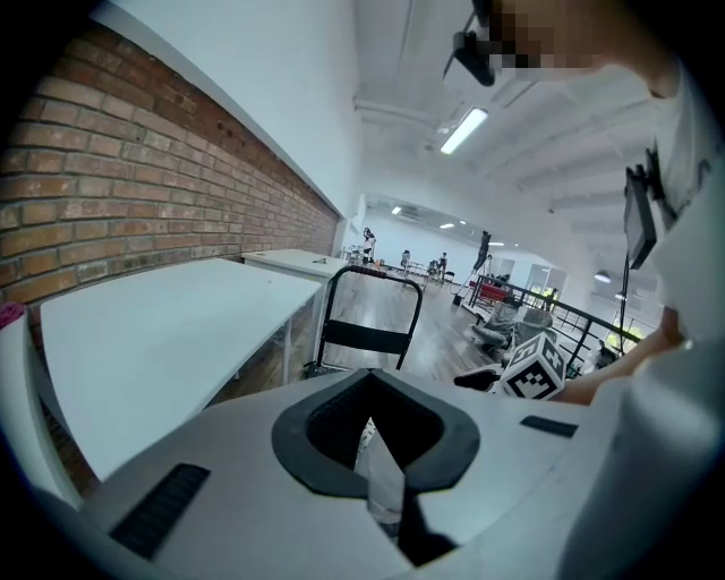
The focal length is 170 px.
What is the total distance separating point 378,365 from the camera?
56.57 inches

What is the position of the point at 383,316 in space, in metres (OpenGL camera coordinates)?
(0.265, -0.414, -2.575)

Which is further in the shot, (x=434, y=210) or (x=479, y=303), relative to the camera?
(x=479, y=303)

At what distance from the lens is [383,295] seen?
3.747m

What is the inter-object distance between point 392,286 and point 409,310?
5.899 feet

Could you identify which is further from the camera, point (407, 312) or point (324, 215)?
point (407, 312)

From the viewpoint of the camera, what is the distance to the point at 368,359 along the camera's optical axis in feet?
4.871

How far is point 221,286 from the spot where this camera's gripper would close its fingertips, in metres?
0.590

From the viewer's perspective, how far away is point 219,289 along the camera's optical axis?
1.419 ft

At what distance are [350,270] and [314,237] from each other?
166.7 centimetres

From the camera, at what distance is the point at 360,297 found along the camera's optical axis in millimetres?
3219

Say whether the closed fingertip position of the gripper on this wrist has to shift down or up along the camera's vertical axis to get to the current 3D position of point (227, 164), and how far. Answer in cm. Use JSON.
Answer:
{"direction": "up", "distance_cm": 66.5}

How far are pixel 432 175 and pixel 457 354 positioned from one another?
3.686 m

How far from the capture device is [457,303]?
4541 millimetres

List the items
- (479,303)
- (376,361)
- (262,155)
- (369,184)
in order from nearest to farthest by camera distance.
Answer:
(262,155) < (376,361) < (369,184) < (479,303)

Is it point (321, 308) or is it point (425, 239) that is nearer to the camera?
point (321, 308)

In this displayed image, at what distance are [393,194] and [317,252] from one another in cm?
219.9

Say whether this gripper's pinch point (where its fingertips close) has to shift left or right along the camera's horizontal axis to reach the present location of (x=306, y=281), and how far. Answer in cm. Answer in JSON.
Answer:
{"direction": "left", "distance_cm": 27.5}

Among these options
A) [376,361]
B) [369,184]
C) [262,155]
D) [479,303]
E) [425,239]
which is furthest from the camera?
[425,239]

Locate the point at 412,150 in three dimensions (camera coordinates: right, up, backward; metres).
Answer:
(1.054, 3.148, -3.154)

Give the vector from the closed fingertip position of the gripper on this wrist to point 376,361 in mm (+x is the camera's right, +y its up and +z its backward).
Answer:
(88, -603, -1365)

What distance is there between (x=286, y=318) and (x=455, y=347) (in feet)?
7.480

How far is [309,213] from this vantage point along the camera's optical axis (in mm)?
1876

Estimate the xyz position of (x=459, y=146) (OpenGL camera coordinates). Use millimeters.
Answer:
(1890, 2904, -2609)

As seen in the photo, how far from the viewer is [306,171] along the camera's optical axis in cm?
118.4

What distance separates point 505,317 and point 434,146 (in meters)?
3.035

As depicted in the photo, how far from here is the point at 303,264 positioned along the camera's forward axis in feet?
3.324
